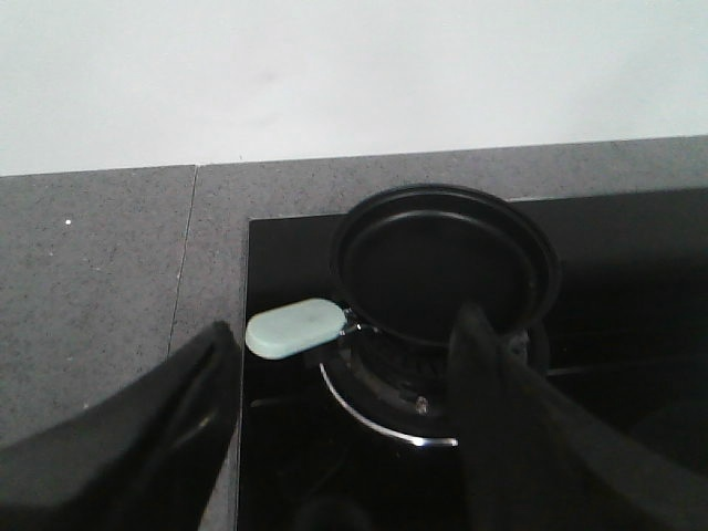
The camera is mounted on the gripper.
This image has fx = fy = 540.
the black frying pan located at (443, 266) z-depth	0.42 m
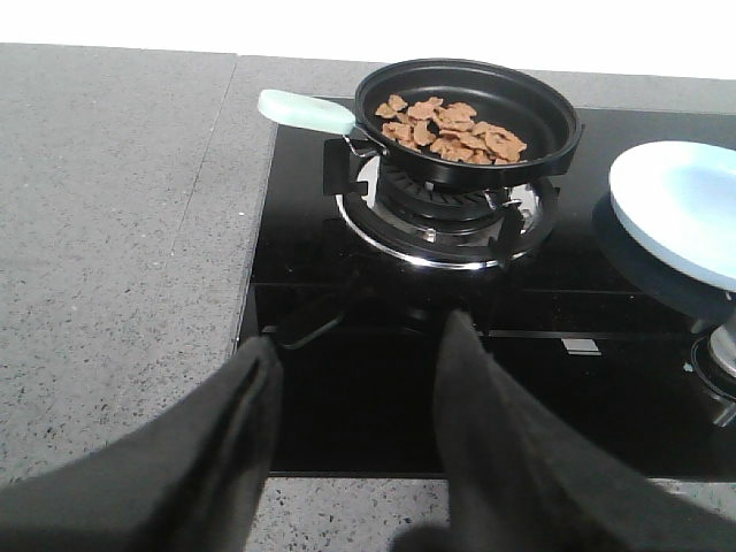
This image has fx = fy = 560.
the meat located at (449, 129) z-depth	0.42 m
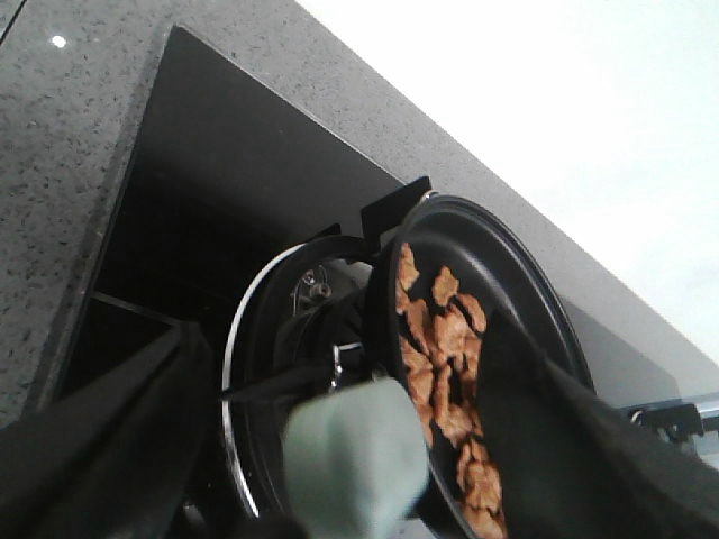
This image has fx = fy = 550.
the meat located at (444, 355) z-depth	0.23 m
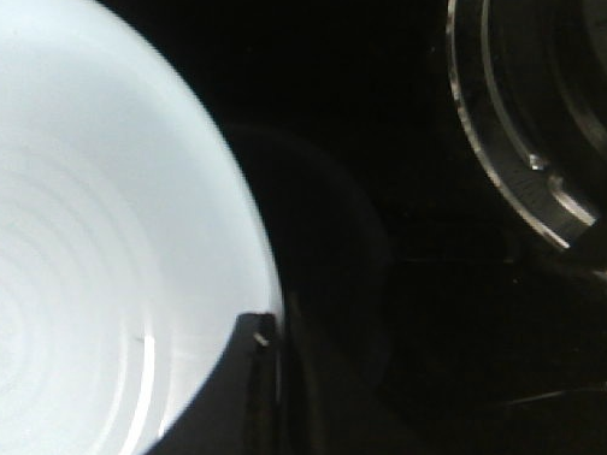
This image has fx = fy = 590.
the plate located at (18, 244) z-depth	0.14 m
